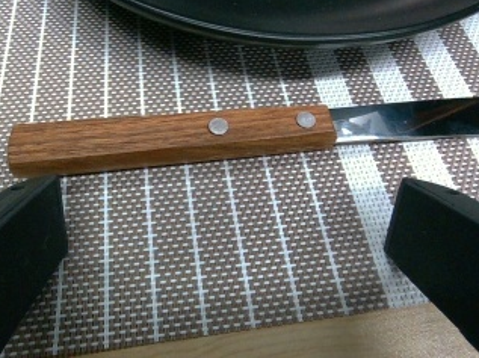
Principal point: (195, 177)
<question>Relative to the camera, what is the 3D location of the dark wooden handle? Give three values in cm along the axes x forward, y right, z down.</question>
<answer>(9.5, -3.4, -0.9)</answer>
